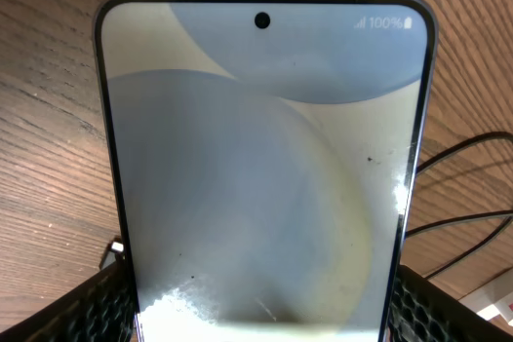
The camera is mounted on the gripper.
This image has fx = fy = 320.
To get closer to the narrow white power strip, which way should the gripper slide sideways in the camera's view, left or right?
Right.
Facing the lens head-on, would the narrow white power strip be off to your right or left?
Left.
